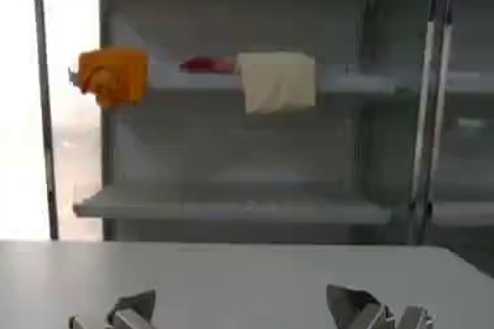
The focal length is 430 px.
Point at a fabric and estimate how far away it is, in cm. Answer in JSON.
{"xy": [276, 73], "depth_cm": 114.2}
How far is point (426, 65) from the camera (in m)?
1.038
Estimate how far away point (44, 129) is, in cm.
108.0
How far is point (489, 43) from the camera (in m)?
1.495
